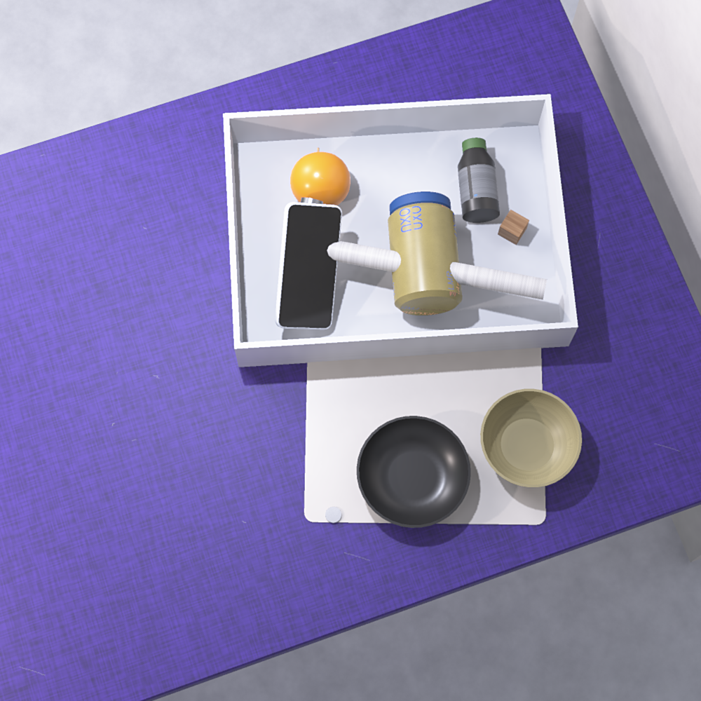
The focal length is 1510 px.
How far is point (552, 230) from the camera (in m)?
1.847
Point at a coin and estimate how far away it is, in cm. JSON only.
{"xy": [333, 514], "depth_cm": 175.8}
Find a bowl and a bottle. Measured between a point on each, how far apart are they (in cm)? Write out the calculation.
Bowl: pixel (531, 437), depth ≈ 178.5 cm
Bottle: pixel (477, 182), depth ≈ 183.4 cm
Gap across the image ≈ 31.4 cm
Depth gap = 183.4 − 178.5 = 4.9 cm
Distance = √(gap across the image² + depth gap²) = √(31.4² + 4.9²) = 31.8 cm
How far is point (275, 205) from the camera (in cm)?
187.3
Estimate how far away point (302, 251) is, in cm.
177.8
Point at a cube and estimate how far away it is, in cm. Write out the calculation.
Pixel: (513, 227)
Edges: (506, 239), (520, 215)
Size in pixels = √((520 − 506)² + (239 − 215)²) = 28 px
Real size ≈ 3.4 cm
Depth = focal length × real size ÷ size in pixels = 1510 × 3.4 ÷ 28 = 183.4 cm
